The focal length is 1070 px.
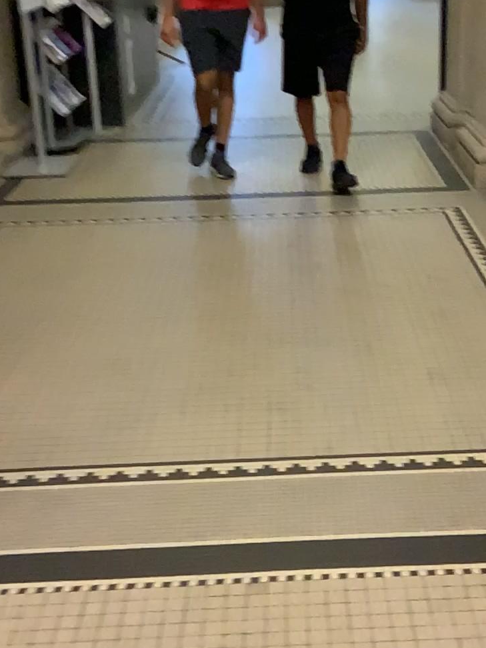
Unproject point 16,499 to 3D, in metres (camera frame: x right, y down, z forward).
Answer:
(-0.59, 0.45, 2.87)

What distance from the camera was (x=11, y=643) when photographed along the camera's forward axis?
2300 millimetres

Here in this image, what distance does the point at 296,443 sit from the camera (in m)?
3.07

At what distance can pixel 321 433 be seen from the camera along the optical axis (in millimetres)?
3116

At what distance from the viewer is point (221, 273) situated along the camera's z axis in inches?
177

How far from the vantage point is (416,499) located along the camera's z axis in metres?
2.74

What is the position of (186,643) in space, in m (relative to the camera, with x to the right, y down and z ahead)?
(-0.11, 0.66, 2.26)

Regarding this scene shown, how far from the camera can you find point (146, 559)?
2564 mm

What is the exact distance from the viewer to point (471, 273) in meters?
4.35

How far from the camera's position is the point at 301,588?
2417 millimetres

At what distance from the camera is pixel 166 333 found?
12.8 feet
